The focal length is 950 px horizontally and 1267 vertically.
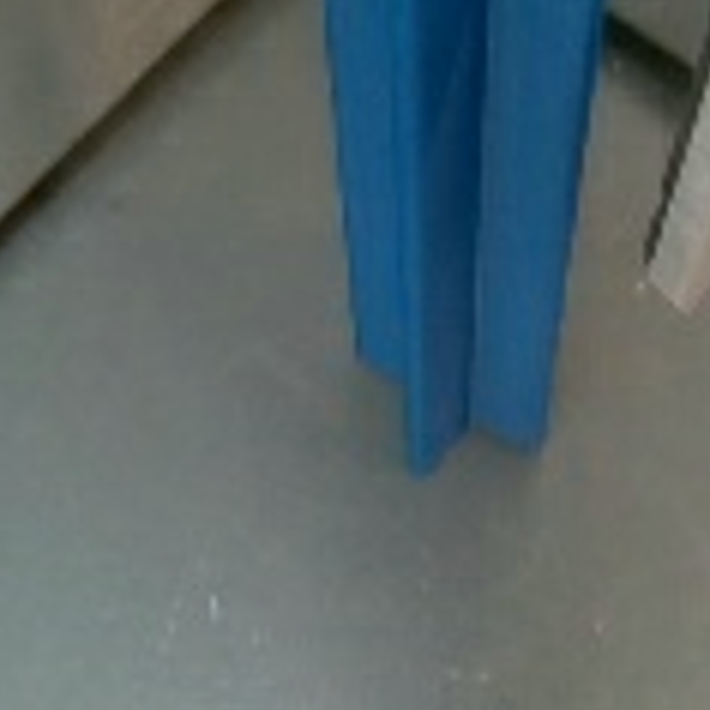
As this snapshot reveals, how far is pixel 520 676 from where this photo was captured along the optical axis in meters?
0.179

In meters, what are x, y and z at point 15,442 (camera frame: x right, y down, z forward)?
(-0.072, 0.013, 0.207)

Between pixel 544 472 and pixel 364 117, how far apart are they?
74 mm

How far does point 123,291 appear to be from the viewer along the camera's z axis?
221 mm

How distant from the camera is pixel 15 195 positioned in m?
0.223

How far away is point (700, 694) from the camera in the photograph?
6.89 inches

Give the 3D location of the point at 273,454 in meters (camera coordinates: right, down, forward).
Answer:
(-0.017, 0.015, 0.201)

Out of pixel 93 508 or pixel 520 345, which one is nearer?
pixel 520 345

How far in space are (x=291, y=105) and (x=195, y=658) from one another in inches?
4.22

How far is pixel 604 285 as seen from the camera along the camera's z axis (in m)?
0.212

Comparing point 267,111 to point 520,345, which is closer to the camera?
point 520,345

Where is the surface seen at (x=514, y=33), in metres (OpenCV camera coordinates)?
(0.022, -0.033, 0.127)

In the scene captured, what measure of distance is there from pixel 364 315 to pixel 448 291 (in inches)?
1.33

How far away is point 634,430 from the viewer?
0.646 ft

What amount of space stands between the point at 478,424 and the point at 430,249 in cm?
5.6

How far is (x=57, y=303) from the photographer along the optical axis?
0.725ft

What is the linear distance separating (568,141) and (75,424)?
0.121m

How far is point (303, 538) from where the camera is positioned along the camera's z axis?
7.62 inches

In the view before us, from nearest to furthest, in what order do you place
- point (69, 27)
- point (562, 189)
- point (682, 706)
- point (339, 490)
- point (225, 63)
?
point (562, 189), point (682, 706), point (339, 490), point (69, 27), point (225, 63)

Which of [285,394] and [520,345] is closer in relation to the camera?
[520,345]

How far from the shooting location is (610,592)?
0.604 feet

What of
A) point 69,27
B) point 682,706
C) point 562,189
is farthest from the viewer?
point 69,27
